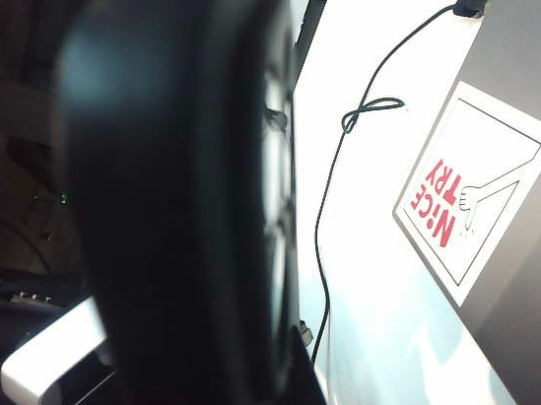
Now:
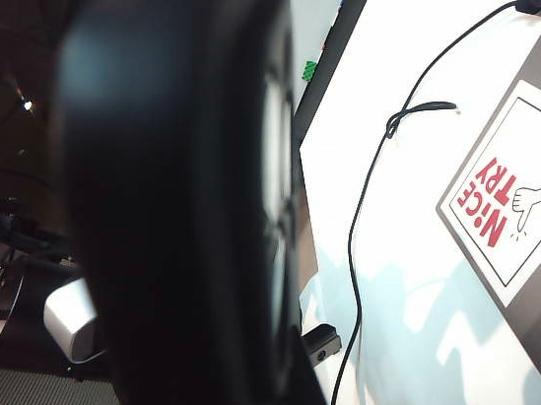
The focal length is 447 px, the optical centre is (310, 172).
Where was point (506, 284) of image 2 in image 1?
[458, 283]
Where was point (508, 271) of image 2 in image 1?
[460, 270]
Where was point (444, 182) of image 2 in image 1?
[398, 186]
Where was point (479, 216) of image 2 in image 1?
[430, 217]
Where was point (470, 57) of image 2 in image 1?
[417, 63]
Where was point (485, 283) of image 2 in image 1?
[440, 283]
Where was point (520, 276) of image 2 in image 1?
[471, 274]
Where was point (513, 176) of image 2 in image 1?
[459, 176]
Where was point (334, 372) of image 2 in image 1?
hidden
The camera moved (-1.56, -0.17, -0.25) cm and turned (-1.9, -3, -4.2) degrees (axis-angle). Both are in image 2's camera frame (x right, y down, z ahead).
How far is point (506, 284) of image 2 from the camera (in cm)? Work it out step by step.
Match in image 1: (458, 283)
Lens distortion: small
Without the rotation = (458, 283) rotated by (1.9, 3, 4.2) degrees = (475, 281)
Disparity in x = 475 - 506 = -31 px
Pixels from centre = 475 - 310 = 165 px
Depth = (focal length * move right - pixels from centre * move ahead) / disparity = (447 * (-1.56) - 165 * (-0.25)) / (-31) = (-697.32 - (-41.25)) / (-31) = -656.07 / (-31) = 21.2 cm
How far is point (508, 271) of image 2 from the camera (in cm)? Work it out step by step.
Match in image 1: (460, 270)
Lens distortion: small
Without the rotation = (460, 270) rotated by (1.9, 3, 4.2) degrees = (478, 268)
Disparity in x = 478 - 508 = -30 px
Pixels from centre = 478 - 310 = 168 px
Depth = (focal length * move right - pixels from centre * move ahead) / disparity = (447 * (-1.56) - 168 * (-0.25)) / (-30) = (-697.32 - (-42)) / (-30) = -655.32 / (-30) = 21.8 cm
